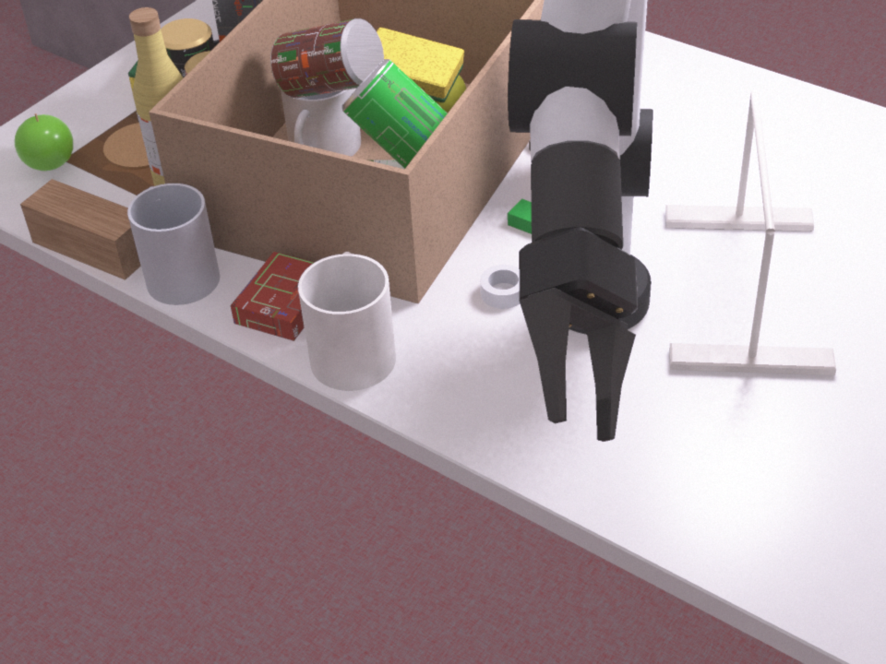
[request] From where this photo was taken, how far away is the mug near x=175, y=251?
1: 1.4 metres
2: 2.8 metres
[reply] 1
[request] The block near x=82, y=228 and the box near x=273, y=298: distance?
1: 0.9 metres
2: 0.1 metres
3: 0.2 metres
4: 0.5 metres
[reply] 3
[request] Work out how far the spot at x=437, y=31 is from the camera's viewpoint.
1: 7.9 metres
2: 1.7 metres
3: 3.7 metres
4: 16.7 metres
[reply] 2
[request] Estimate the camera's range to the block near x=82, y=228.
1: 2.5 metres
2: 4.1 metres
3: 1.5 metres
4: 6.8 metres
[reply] 3
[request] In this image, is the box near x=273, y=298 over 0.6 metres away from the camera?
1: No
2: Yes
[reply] 2
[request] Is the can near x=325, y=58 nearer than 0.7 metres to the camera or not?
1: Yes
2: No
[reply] 2
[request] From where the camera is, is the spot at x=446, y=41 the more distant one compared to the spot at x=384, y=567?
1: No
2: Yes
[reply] 1
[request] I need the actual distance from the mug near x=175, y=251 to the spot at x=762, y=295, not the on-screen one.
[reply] 0.6 metres
